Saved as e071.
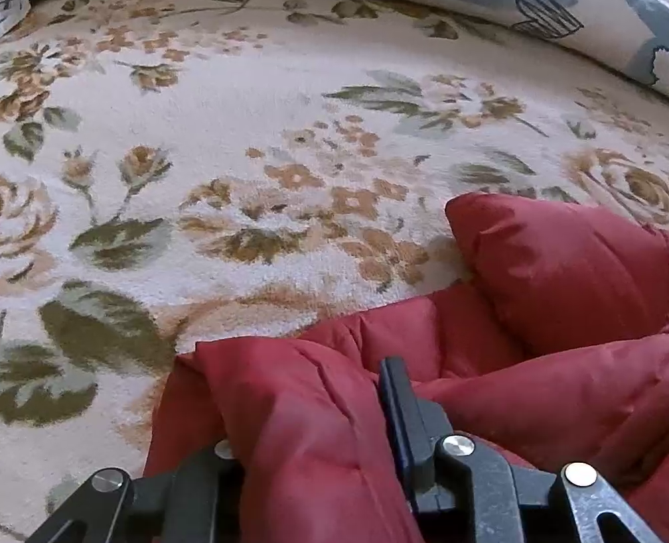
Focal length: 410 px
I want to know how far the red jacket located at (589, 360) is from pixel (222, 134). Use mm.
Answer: 269
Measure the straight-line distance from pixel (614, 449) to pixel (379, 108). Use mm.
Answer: 290
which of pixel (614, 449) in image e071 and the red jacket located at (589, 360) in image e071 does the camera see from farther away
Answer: red jacket located at (589, 360) in image e071
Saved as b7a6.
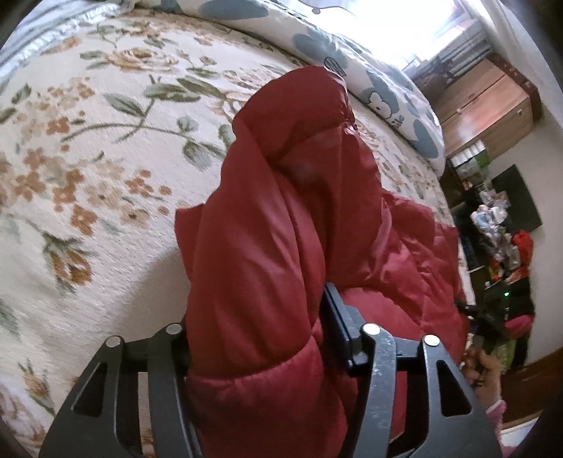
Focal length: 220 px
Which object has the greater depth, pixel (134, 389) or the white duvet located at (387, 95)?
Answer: white duvet located at (387, 95)
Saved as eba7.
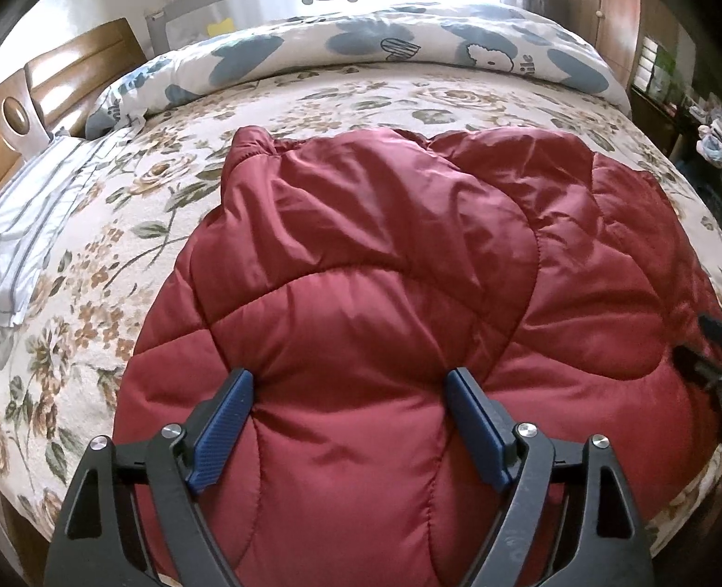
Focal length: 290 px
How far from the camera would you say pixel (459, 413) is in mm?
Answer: 96
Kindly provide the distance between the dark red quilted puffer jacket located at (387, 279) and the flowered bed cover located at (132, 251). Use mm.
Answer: 337
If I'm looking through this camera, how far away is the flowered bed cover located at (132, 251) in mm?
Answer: 273
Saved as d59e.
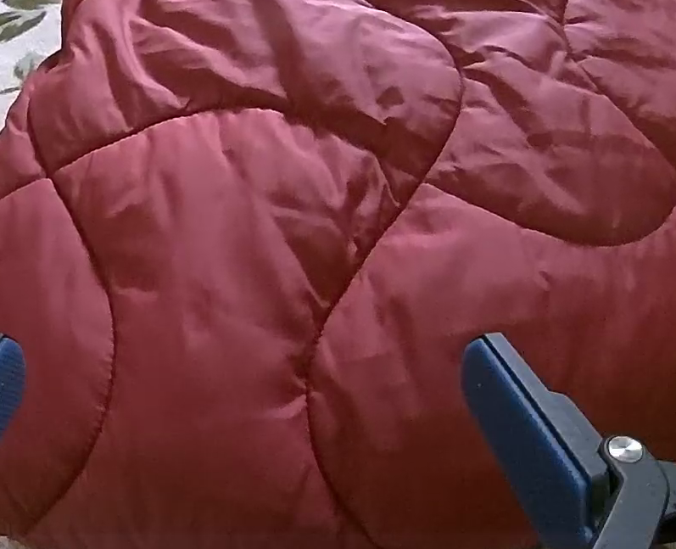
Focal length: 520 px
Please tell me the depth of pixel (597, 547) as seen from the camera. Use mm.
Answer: 57
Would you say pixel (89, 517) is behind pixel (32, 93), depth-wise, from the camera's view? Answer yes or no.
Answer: No.
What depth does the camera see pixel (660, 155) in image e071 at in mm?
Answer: 351
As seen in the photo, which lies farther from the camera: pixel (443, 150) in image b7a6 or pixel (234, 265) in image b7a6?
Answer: pixel (443, 150) in image b7a6
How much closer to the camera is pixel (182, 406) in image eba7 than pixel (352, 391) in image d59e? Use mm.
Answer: 55
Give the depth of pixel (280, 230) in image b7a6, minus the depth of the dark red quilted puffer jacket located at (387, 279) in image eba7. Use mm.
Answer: -35
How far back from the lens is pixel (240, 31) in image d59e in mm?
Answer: 210
